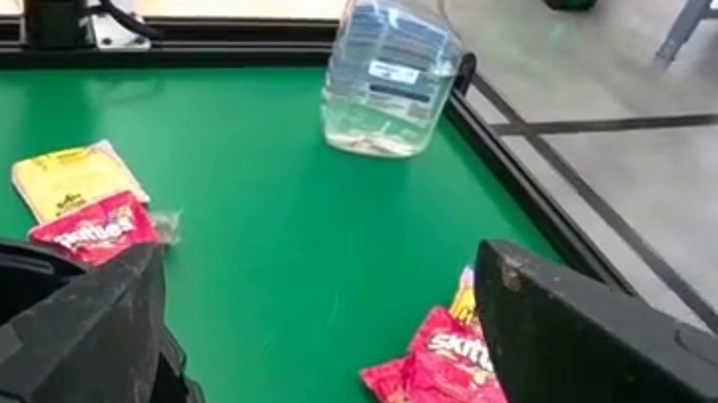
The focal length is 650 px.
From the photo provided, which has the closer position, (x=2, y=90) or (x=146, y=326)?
(x=146, y=326)

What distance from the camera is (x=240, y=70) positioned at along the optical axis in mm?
627

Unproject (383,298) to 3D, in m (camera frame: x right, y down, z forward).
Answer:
(0.015, 0.065, 0.452)

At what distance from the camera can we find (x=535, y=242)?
0.540 m

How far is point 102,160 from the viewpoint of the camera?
1.550 ft

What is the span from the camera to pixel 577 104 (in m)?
2.648

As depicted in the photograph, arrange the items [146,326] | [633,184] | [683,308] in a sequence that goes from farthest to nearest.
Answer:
[633,184]
[683,308]
[146,326]

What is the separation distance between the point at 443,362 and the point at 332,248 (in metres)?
0.129

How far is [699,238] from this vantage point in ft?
7.033

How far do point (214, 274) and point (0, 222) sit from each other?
0.149 m

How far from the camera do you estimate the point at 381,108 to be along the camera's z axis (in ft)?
1.795

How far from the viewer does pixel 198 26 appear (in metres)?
0.643

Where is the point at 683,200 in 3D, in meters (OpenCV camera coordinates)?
(1.034, -0.008, 2.285)

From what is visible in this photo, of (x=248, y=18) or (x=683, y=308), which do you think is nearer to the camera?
(x=248, y=18)

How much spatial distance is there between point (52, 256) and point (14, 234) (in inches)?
7.59

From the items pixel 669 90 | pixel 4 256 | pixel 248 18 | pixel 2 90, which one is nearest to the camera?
pixel 4 256

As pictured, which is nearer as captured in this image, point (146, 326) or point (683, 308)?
point (146, 326)

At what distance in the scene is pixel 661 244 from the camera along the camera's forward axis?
6.772 ft

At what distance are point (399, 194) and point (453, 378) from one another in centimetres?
19.9

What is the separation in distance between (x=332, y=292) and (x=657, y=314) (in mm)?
366

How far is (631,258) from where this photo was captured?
1.970 metres

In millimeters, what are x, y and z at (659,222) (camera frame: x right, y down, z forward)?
(905, 59, 2156)
